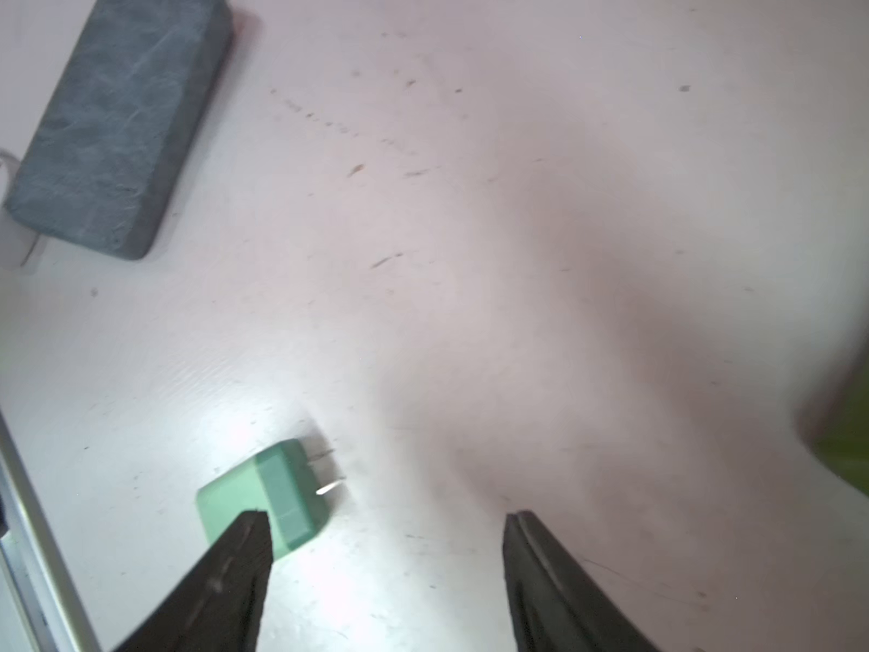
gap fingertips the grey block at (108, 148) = 23.8 cm
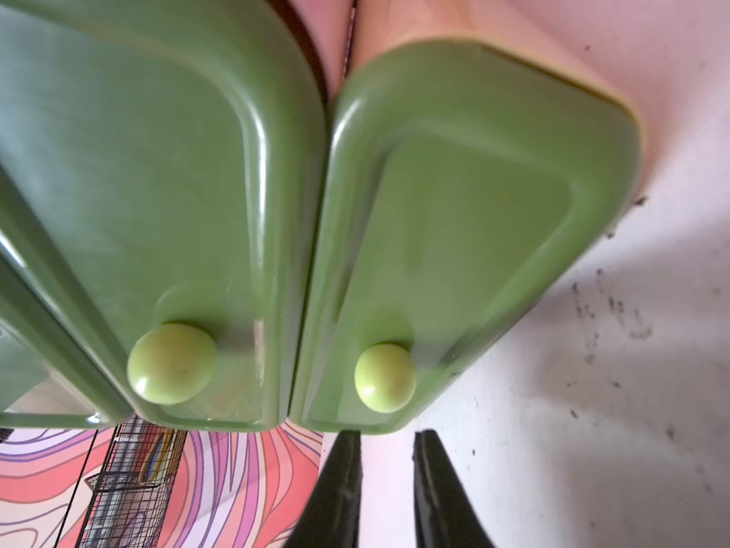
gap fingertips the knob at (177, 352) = 6.7 cm
